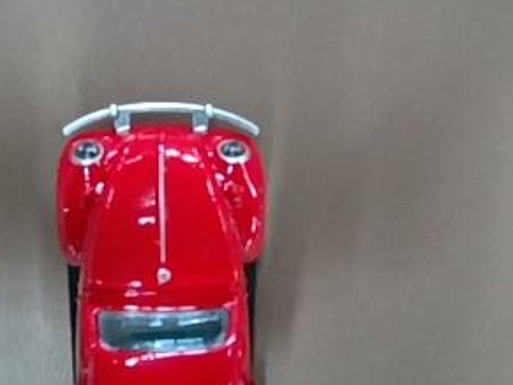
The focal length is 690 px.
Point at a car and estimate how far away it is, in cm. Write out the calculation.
Location: (159, 189)
Edge pixels: (73, 332), (251, 332)
Size in pixels = 251 − 73 = 178 px
Real size ≈ 3.6 cm
Depth = focal length × real size / size in pixels = 690 × 3.6 / 178 = 14.0 cm
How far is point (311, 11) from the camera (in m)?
0.161
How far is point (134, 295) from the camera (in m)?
0.132
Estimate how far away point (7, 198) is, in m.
0.164
